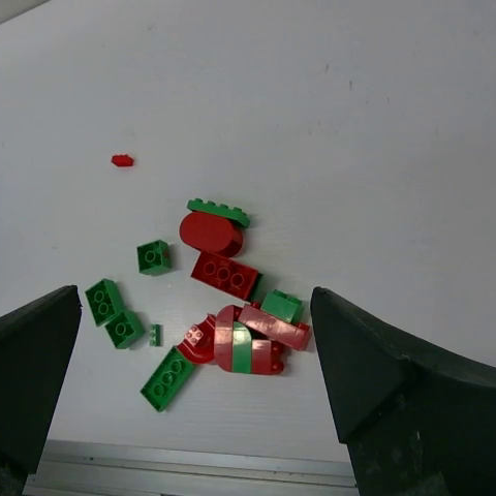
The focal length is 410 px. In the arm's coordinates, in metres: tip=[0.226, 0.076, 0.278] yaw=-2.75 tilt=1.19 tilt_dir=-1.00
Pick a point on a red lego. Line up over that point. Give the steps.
Red lego: at (217, 271)
Going straight down, the gripper lands at: (325, 337)
Offset right in the image ~ -0.092 m
Offset up in the image ~ 0.064 m
Image right, in the arm's axes = (cos(yaw), sin(yaw)) = (cos(-2.75), sin(-2.75)) = (-0.924, -0.382)
Image up, in the arm's axes = (-sin(yaw), cos(yaw)) = (0.382, -0.924)
Move = offset right * image right + offset up * image up = -0.092 * (-0.924, -0.382) + 0.064 * (0.382, -0.924) = (0.109, -0.024) m
Goal = tip + move = (0.226, 0.076) + (0.109, -0.024) = (0.335, 0.052) m
Length of the move = sqrt(0.109**2 + (-0.024)**2) = 0.112 m
Lined up already (within 0.02 m)? 0.112 >= 0.02, so no
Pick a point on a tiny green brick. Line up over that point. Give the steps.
Tiny green brick: at (176, 369)
Going straight down, the gripper lands at: (325, 337)
Offset right in the image ~ -0.154 m
Offset up in the image ~ -0.029 m
Image right, in the arm's axes = (cos(yaw), sin(yaw)) = (cos(-2.75), sin(-2.75)) = (-0.924, -0.382)
Image up, in the arm's axes = (-sin(yaw), cos(yaw)) = (0.382, -0.924)
Move = offset right * image right + offset up * image up = -0.154 * (-0.924, -0.382) + (-0.029) * (0.382, -0.924) = (0.131, 0.086) m
Goal = tip + move = (0.226, 0.076) + (0.131, 0.086) = (0.357, 0.162) m
Length of the move = sqrt(0.131**2 + 0.086**2) = 0.157 m
Lined up already (within 0.02 m)? 0.157 >= 0.02, so no
